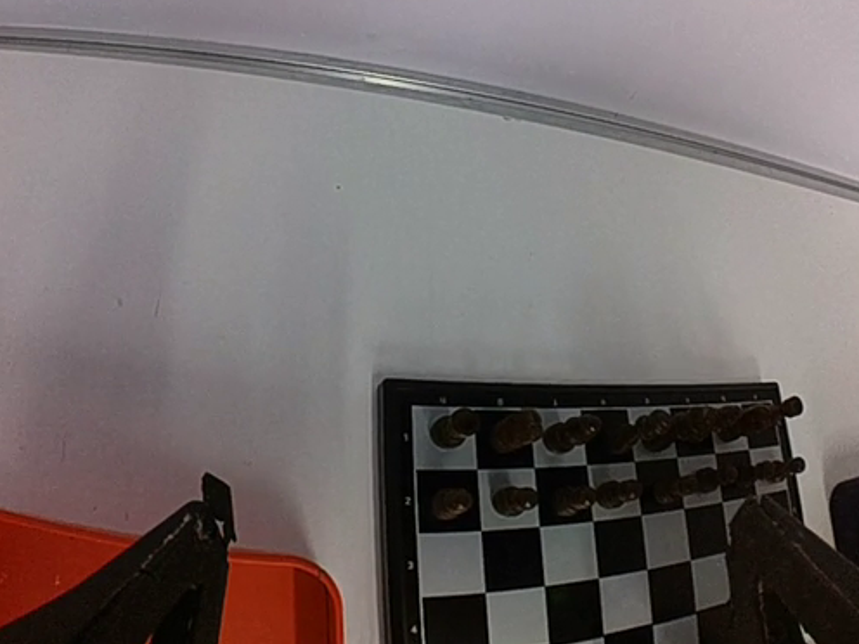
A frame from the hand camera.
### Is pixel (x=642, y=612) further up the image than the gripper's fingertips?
No

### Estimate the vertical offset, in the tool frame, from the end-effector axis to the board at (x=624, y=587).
Down 0.196 metres

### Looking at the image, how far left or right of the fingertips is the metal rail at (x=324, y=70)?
Left 0.115 metres

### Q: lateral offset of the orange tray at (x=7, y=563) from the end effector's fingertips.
Left 0.219 metres

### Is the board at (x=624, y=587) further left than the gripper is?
No

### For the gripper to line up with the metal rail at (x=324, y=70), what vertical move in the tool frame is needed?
Up 0.025 metres

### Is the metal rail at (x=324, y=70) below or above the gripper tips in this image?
Above

